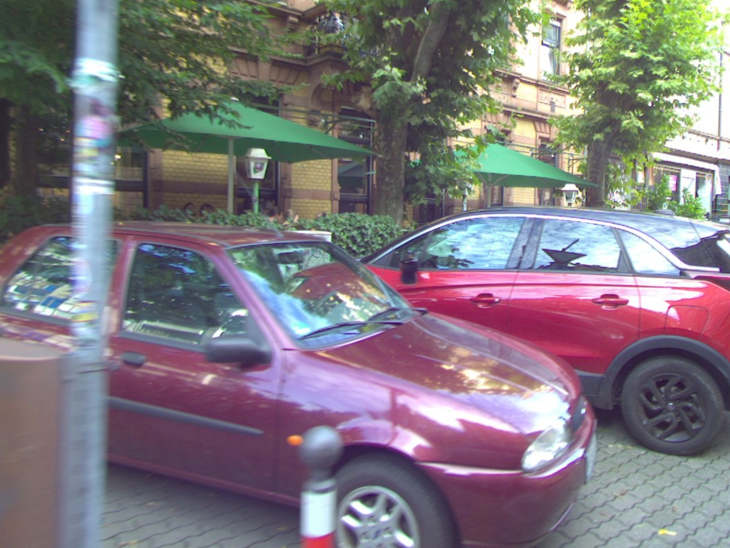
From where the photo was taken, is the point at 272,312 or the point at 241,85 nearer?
the point at 272,312

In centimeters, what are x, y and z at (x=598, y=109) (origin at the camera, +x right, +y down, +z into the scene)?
(558, -379, 1398)

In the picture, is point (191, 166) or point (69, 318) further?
point (191, 166)

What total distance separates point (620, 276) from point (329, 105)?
998cm

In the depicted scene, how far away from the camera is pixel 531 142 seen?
17214 millimetres

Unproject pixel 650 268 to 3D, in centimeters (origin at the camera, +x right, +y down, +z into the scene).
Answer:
(194, -4, 399)

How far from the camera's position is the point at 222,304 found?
154 inches

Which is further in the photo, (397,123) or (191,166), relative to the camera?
(191,166)

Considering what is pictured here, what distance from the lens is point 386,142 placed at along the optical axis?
10.4 metres

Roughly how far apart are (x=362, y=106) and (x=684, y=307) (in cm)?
664

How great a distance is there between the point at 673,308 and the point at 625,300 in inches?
11.8

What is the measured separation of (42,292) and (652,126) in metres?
13.8

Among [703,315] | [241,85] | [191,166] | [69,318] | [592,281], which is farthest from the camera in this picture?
[191,166]

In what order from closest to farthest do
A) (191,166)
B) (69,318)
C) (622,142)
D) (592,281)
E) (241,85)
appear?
(69,318), (592,281), (241,85), (191,166), (622,142)

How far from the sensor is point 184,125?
818cm

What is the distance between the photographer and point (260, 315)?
13.5ft

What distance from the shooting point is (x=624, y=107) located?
1260 centimetres

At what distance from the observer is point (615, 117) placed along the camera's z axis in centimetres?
1302

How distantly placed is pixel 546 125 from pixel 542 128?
0.22 m

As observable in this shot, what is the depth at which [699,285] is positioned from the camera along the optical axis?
3839mm

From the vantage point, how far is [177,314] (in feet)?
11.4

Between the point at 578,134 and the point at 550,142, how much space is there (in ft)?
4.15

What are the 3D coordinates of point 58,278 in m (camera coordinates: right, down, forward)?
(-1.85, 0.02, 3.90)
